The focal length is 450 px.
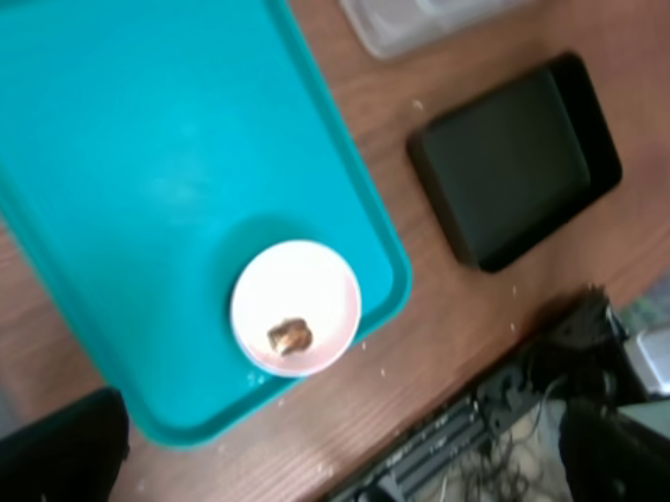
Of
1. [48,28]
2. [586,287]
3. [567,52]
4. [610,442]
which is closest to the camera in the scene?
[610,442]

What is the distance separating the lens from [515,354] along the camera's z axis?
540 mm

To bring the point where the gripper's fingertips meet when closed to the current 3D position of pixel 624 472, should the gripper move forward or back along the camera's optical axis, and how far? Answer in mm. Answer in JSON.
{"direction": "back", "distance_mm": 21}

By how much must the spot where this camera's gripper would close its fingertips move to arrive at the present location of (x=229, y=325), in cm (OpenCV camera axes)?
(-10.1, 3.7, 33.6)

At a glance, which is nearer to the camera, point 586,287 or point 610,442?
point 610,442

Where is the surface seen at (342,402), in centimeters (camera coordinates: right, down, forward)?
(0.8, 15.9, 47.5)

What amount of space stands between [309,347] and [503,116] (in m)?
0.370

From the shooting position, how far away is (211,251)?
1.398 feet

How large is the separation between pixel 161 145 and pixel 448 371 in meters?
0.390

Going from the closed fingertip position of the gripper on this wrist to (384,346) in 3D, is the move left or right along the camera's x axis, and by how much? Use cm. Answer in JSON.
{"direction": "right", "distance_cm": 5.3}

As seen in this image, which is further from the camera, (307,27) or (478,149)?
(478,149)

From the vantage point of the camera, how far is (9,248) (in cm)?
36.9

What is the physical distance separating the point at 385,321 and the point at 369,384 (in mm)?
71

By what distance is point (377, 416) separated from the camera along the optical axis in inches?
19.30

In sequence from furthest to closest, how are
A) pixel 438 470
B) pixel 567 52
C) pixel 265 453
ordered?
pixel 567 52 → pixel 438 470 → pixel 265 453

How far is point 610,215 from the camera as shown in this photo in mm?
633

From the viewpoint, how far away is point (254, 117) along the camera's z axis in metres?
0.442

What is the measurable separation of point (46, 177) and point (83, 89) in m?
0.081

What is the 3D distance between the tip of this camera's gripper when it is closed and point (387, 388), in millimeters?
420

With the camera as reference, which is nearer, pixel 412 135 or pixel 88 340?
pixel 88 340

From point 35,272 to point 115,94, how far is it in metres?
0.165

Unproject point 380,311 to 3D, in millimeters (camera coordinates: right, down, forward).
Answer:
(49, 65, 489)

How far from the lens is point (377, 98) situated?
1.624 ft

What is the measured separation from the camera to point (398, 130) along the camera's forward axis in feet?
1.655

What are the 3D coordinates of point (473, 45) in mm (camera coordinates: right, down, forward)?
(169, -250, 545)

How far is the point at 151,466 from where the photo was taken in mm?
405

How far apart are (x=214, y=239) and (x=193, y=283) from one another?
0.045 meters
